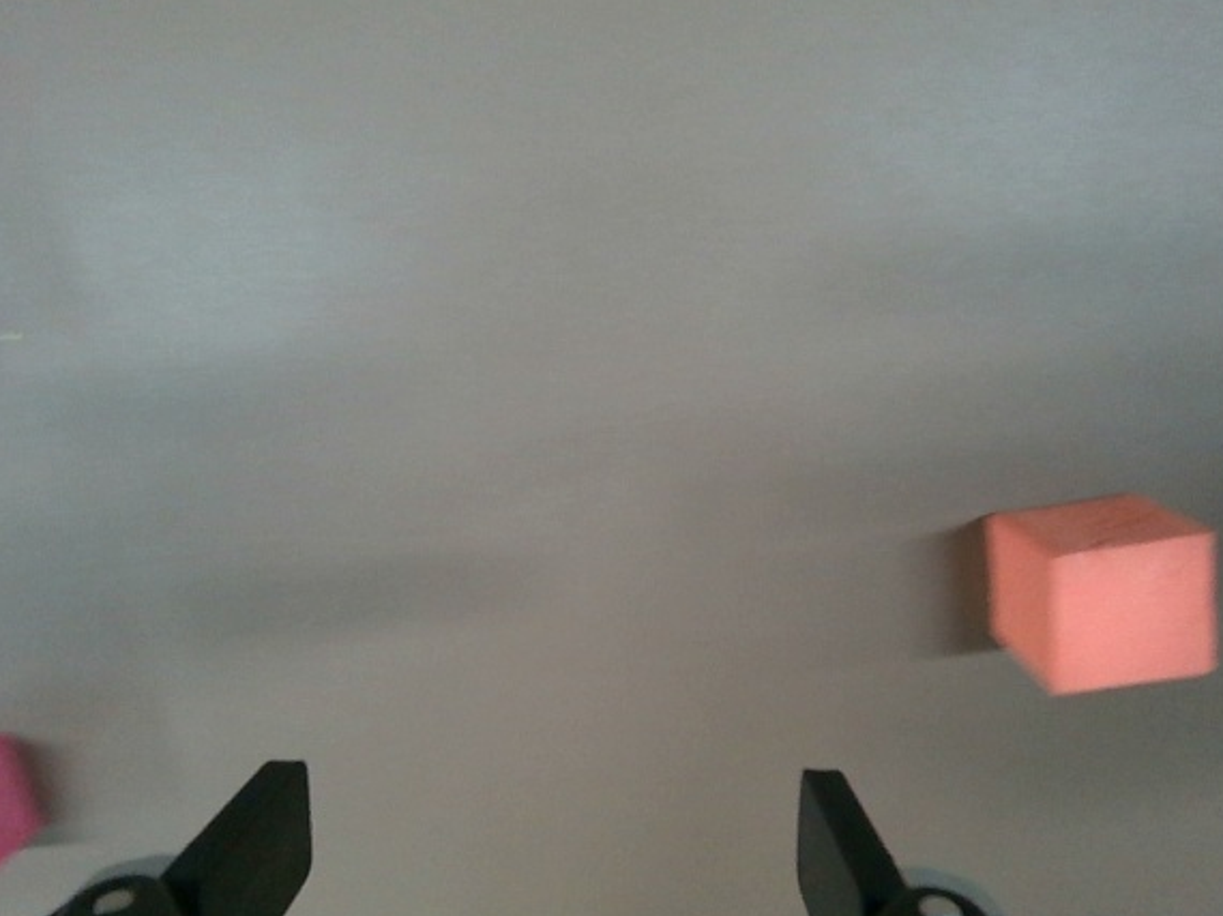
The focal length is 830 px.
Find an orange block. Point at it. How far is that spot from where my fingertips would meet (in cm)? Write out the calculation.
Where the fingertips would meet: at (555, 814), depth ~ 16.4 cm
Orange block: at (1103, 582), depth ~ 31.9 cm
Ahead = object depth - fingertip depth = 31.9 - 16.4 = 15.5 cm
Right of the fingertips ~ 20.2 cm
Down from the fingertips ~ -3.1 cm
Straight-line distance = sqrt(ahead**2 + right**2 + down**2) = sqrt(15.5**2 + 20.2**2 + (-3.1)**2) = 25.6 cm
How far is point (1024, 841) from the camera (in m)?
0.418
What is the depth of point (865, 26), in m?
0.318
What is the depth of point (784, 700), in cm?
40.1
